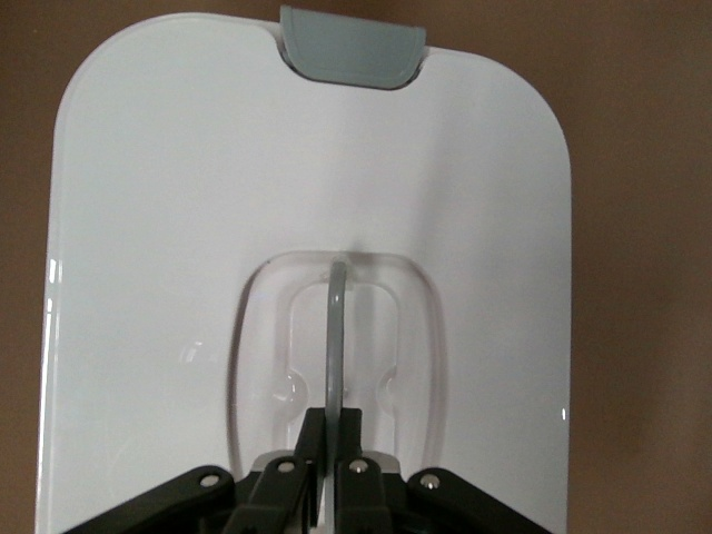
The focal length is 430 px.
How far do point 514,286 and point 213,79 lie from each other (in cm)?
17.2

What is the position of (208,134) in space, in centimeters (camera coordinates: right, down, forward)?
(-6.7, -6.1, 19.0)

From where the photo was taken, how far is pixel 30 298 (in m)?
0.407

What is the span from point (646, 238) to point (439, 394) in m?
0.344

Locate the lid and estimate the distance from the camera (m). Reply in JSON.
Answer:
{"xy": [167, 223], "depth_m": 0.186}

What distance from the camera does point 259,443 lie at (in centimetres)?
19.8

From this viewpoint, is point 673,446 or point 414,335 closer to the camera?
point 414,335

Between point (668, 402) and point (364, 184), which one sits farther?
point (668, 402)

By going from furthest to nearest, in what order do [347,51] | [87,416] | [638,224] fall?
[638,224], [347,51], [87,416]

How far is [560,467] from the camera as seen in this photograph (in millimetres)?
215

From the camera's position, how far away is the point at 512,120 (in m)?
0.214

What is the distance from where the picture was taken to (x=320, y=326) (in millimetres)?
203

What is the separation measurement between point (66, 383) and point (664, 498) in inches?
21.51

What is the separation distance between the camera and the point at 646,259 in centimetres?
43.1

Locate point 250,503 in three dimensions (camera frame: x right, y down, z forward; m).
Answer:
(-0.024, 0.052, 0.096)

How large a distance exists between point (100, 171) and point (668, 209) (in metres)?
0.488

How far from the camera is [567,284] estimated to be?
217 millimetres

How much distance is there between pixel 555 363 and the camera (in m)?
0.217
